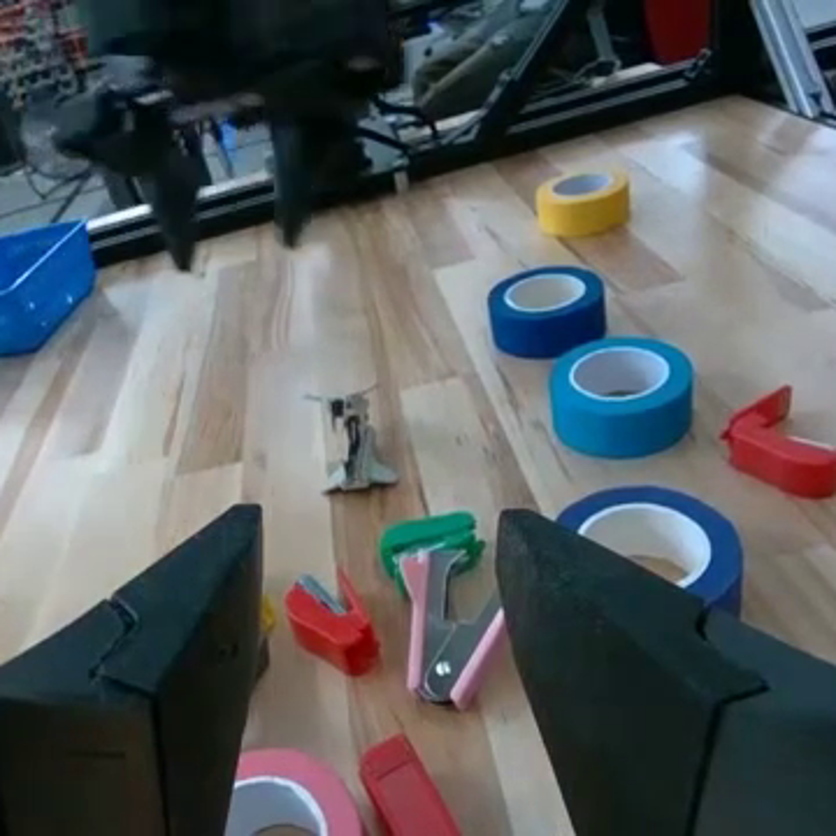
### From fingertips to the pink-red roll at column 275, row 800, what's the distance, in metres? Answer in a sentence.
From the fingertips, the distance to the pink-red roll at column 275, row 800 comes to 0.141m.

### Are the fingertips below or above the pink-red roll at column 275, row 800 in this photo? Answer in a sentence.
In the photo, the fingertips are above the pink-red roll at column 275, row 800.

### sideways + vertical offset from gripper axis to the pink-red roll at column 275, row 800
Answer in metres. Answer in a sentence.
To line the gripper up with the pink-red roll at column 275, row 800 in its own frame, it should move 0.022m left and 0.120m down.

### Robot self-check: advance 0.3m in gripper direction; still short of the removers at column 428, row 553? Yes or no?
No.

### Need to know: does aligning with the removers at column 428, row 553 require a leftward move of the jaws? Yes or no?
No.

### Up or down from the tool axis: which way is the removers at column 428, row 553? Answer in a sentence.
In the gripper's own frame, the vertical direction toward the removers at column 428, row 553 is down.

